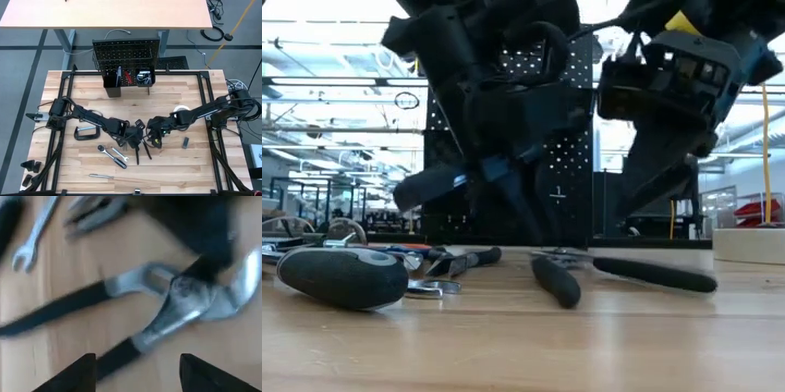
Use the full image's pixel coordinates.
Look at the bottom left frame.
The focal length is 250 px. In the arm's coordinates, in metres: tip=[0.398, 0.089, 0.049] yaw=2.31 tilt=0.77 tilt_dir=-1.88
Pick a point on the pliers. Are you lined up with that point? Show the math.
Pliers: at (172, 304)
Spot straight below the gripper: (166, 369)
Gap right in the image ≈ 0.008 m
Gap up in the image ≈ 0.039 m
Image right, in the arm's axes = (cos(yaw), sin(yaw)) = (cos(2.31), sin(2.31)) = (-0.674, 0.739)
Image up, in the arm's axes = (-sin(yaw), cos(yaw)) = (-0.739, -0.674)
Move = gap right * image right + gap up * image up = 0.008 * (-0.674, 0.739) + 0.039 * (-0.739, -0.674) = (-0.034, -0.020) m
New position = tip + move = (0.398, 0.089) + (-0.034, -0.020) = (0.364, 0.069) m
Distance to move = sqrt((-0.034)^2 + (-0.020)^2) = 0.039 m
Lined up (within 0.02 m)? 0.039 >= 0.02, so no
